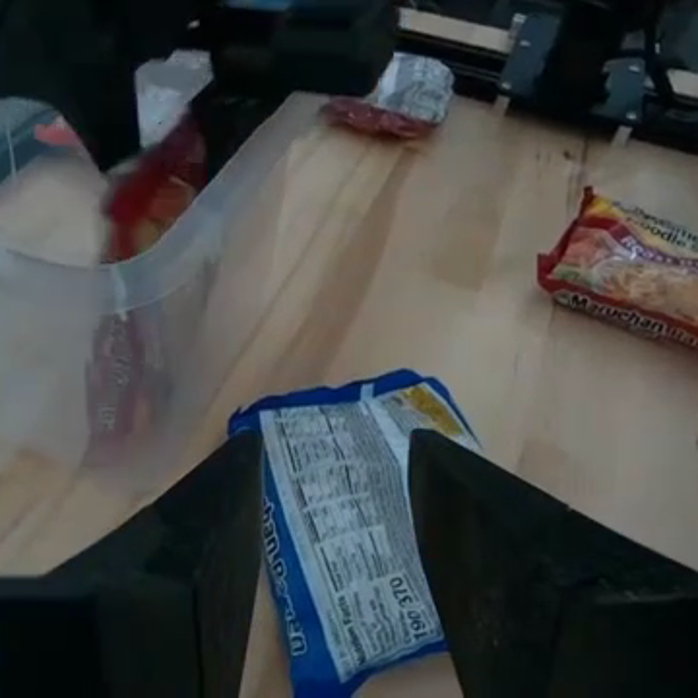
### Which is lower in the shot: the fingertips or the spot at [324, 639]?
The spot at [324, 639] is lower in the shot.

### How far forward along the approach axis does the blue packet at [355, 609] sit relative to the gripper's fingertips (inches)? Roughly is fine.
It's 4 in.

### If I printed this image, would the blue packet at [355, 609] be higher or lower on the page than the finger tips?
In the image, the blue packet at [355, 609] appears lower than the finger tips.

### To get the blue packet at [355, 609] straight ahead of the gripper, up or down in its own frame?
The gripper should go down.

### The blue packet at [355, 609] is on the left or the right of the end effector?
The answer is right.

